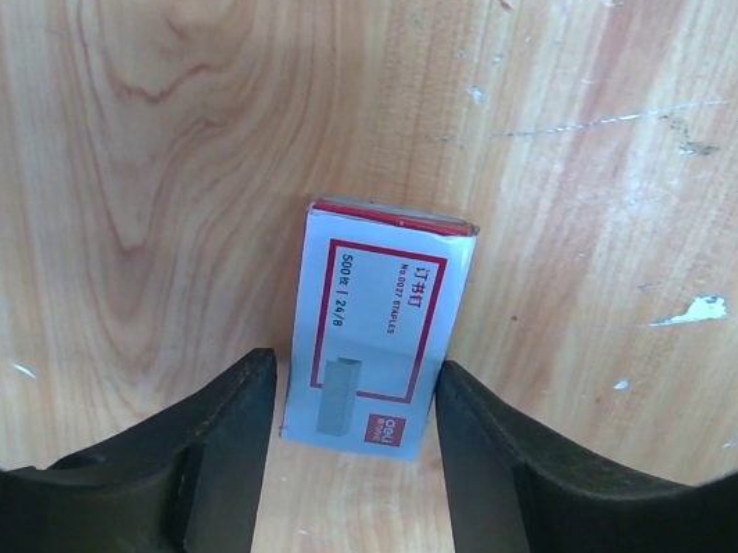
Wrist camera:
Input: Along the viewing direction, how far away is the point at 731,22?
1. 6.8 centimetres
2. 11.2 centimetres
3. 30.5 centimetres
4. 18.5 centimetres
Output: 2.
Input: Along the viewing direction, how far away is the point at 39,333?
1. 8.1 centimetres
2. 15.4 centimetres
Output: 2.
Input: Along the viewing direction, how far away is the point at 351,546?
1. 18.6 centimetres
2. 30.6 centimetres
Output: 1.
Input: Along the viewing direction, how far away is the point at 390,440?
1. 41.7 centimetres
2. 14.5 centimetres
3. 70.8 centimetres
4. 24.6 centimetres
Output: 2.
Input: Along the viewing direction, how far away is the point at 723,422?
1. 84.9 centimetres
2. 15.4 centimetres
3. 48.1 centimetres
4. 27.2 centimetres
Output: 2.
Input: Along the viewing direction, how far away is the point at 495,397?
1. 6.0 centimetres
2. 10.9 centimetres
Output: 2.
